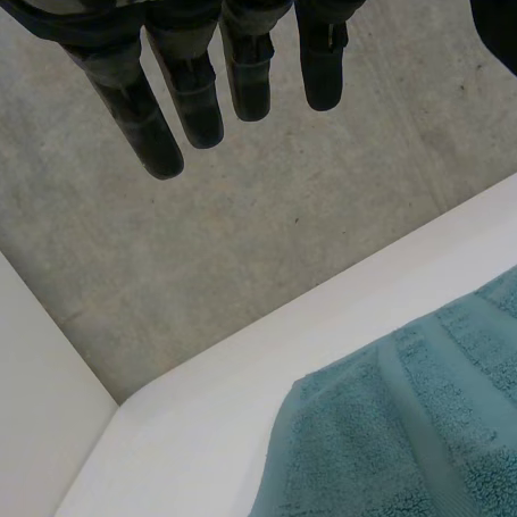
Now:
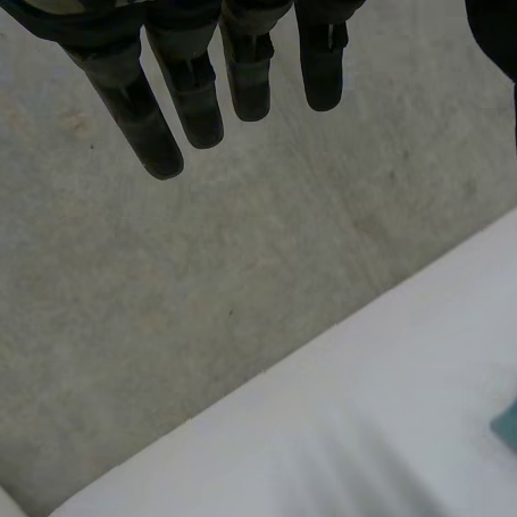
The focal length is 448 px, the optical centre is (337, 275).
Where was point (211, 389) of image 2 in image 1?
[275, 295]
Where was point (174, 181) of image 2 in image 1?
hidden
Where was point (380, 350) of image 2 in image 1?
[445, 252]
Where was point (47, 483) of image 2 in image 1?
[126, 369]
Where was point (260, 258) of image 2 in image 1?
[326, 168]
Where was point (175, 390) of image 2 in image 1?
[241, 293]
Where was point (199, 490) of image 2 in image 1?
[267, 367]
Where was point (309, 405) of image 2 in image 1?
[373, 299]
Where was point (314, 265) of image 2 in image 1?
[378, 178]
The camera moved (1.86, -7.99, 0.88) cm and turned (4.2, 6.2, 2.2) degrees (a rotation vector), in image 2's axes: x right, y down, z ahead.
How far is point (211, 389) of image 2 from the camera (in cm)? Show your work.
Match in image 1: (275, 295)
Lens distortion: small
Corrected for the turn = (275, 295) rotated by (-4.2, -6.2, -2.2) degrees = (226, 332)
Shift in y = 332 − 389 = -57 px
Pixels from centre = 332 − 275 = 57 px
Depth = (focal length × move down − pixels from centre × move ahead) ÷ shift = (448 × (-7.99) − 57 × 0.88) ÷ (-57) = (-3579.52 − 50.16) ÷ (-57) = -3629.68 ÷ (-57) = 63.7 cm
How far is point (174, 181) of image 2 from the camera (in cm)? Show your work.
Match in image 1: hidden, so can't triangulate
Depth ≈ 58.8 cm
